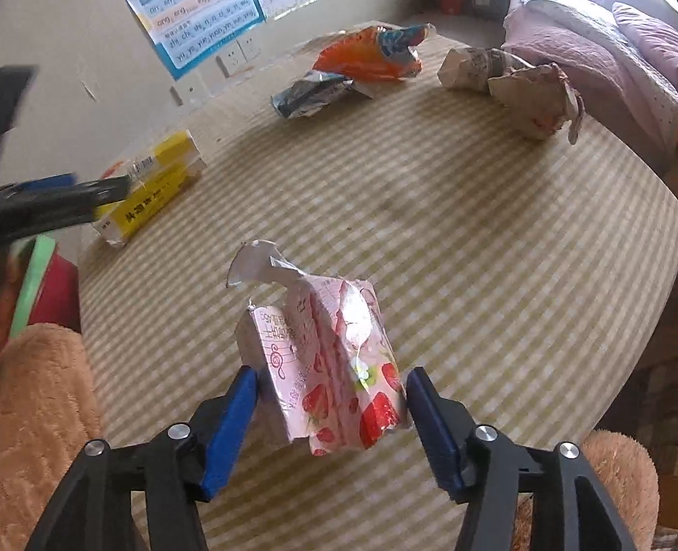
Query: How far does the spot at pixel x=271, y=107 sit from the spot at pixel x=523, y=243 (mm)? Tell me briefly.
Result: I get 263 mm.
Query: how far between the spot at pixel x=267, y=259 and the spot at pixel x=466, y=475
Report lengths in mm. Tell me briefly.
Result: 119 mm or so.
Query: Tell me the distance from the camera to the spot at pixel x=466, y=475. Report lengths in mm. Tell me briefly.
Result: It's about 59 mm away.
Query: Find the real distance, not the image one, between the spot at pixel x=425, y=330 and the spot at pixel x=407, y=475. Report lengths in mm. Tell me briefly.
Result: Straight line: 73 mm.
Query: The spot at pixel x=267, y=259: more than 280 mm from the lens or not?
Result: No
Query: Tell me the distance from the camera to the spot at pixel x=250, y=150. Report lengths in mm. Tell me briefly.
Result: Looks like 246 mm.
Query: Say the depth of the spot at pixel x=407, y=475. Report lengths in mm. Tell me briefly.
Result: It's 119 mm away.
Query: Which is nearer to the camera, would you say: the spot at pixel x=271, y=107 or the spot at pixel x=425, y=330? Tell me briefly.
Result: The spot at pixel x=425, y=330, it seems.
